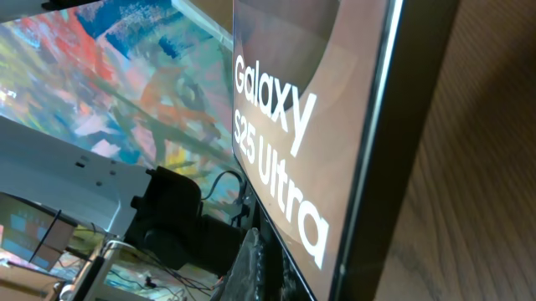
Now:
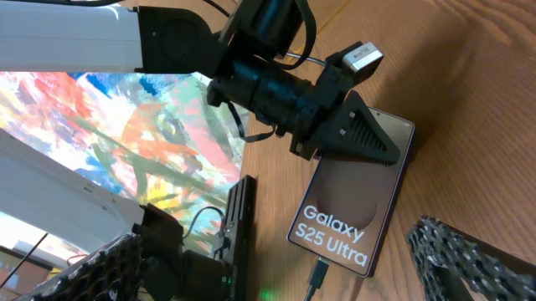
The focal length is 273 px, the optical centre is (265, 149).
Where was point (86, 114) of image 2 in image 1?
[106, 76]
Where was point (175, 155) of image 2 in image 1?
[194, 122]
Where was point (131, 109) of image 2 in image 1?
[151, 72]
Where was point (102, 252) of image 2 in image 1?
on the gripper
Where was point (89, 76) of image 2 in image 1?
[108, 35]
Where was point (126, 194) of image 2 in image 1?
[145, 159]
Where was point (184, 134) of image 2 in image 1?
[204, 100]
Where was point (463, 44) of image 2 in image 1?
out of view
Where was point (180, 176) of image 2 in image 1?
[198, 143]
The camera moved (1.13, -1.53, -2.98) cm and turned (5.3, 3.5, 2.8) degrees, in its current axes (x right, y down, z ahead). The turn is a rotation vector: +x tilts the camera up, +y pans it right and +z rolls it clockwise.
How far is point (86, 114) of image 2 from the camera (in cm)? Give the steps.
Same point in image 1: (106, 76)
Lens distortion: small
Without the rotation = (106, 76) rotated by (-5.3, -3.5, -2.8) degrees = (83, 109)
Parallax in y = 109 - 114 = -5 px, too small to triangulate
Depth by eye ≈ 91.0 cm
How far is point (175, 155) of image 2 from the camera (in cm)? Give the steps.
Same point in image 1: (194, 122)
Lens distortion: small
Without the rotation = (194, 122) rotated by (-5.3, -3.5, -2.8) degrees = (176, 151)
Parallax in y = 151 - 155 = -4 px, too small to triangulate
Depth by eye ≈ 101.0 cm
